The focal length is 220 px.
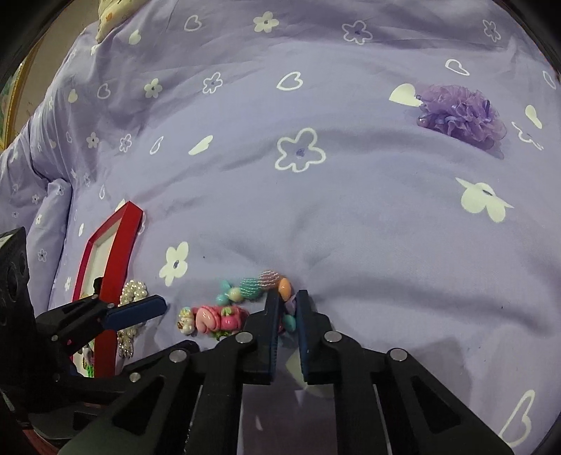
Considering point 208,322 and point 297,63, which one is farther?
point 297,63

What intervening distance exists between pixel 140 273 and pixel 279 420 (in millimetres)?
202

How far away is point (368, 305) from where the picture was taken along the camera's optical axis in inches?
3.97

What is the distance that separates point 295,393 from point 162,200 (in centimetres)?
24.6

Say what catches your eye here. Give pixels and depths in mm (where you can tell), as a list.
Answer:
- purple frilly hair flower [459,114]
- bed [350,217]: 126 mm

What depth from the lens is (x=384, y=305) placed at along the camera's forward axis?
0.320ft

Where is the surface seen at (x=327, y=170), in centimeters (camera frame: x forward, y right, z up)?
(15.0, 3.1, 5.0)

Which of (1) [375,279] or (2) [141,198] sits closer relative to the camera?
(1) [375,279]

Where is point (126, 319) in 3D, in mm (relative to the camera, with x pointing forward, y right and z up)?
(126, -124, -61)

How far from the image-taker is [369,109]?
0.167 meters

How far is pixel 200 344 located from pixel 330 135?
18.7 centimetres

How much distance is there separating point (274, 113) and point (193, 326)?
0.720ft

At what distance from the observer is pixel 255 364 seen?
69mm

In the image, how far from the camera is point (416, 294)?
0.300 feet

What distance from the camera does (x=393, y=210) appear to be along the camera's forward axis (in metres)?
0.115

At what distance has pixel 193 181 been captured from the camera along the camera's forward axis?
0.693ft

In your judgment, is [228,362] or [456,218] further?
[456,218]

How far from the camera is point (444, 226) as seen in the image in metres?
0.095
